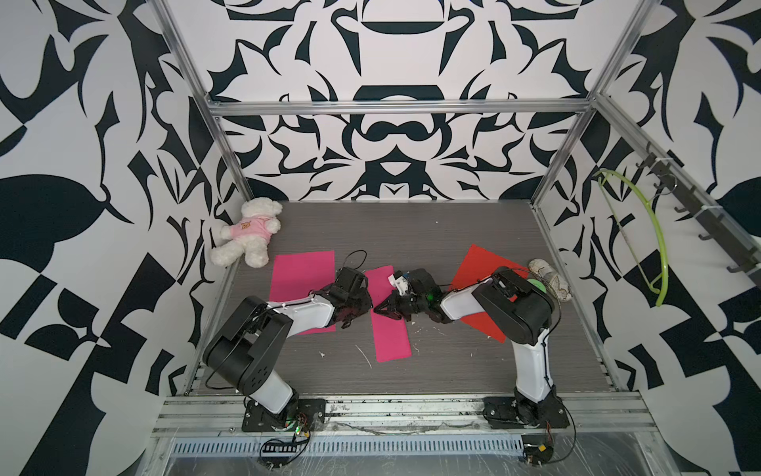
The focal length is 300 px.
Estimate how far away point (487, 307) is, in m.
0.561
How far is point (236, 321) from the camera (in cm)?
48.2
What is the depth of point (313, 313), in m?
0.597
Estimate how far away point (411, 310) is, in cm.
84.8
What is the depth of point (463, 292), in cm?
67.0
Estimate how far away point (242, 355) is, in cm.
46.0
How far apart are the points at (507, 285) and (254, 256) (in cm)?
73.5
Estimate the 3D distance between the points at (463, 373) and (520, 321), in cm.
38.1
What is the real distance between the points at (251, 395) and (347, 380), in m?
0.395
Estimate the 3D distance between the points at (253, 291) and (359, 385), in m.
0.451
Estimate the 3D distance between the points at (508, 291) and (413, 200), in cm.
72.4
